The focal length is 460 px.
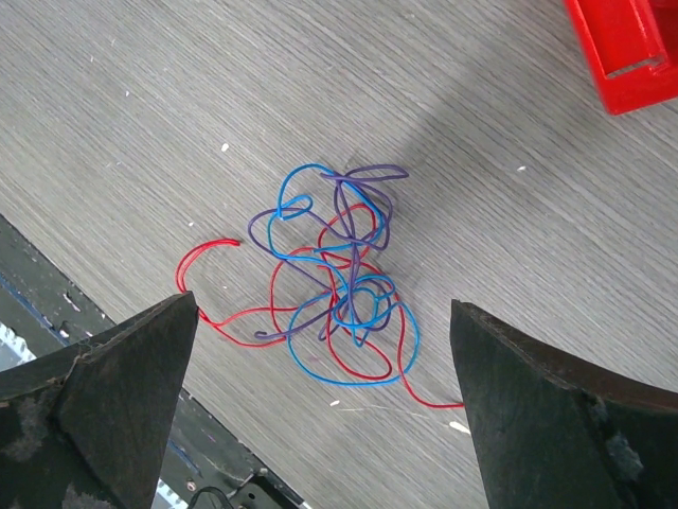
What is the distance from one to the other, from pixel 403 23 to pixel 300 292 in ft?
0.55

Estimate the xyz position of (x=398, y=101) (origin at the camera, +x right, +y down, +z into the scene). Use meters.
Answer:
(0.031, -0.081, 0.242)

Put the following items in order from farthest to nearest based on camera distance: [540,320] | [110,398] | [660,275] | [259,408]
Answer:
[259,408] → [540,320] → [660,275] → [110,398]

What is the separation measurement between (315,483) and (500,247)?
23.3 centimetres

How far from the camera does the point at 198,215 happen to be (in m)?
0.31

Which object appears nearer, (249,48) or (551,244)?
(551,244)

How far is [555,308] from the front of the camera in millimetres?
246

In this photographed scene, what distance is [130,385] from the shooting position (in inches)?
3.99

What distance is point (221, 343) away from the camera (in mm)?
339

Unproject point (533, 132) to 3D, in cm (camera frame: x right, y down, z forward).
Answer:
(9.5, -6.0, 22.4)

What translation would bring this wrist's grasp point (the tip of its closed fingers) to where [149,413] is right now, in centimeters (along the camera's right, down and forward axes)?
(-4.1, 2.2, -3.7)

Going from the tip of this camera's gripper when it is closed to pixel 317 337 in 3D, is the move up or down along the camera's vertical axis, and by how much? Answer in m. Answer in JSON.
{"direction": "down", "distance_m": 0.038}

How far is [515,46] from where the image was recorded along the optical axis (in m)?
0.22

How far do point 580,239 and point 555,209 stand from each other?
19mm

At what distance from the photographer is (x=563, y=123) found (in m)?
0.22

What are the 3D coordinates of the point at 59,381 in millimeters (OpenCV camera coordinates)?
(-48, 22, 78)

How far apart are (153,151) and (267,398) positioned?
19.4 centimetres

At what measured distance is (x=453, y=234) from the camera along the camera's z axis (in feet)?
0.83

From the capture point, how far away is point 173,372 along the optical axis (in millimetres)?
130

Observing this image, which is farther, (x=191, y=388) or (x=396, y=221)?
(x=191, y=388)

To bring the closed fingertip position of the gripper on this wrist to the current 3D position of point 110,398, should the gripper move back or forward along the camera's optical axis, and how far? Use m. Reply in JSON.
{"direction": "back", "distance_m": 0.057}

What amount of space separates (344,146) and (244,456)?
0.863 ft

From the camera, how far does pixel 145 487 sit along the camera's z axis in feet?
0.36

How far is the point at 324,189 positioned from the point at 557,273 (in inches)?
5.34

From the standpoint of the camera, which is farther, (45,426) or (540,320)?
(540,320)

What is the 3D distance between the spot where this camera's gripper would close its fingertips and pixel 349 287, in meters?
0.13

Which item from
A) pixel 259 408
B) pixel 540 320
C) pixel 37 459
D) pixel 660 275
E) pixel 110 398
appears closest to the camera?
pixel 37 459
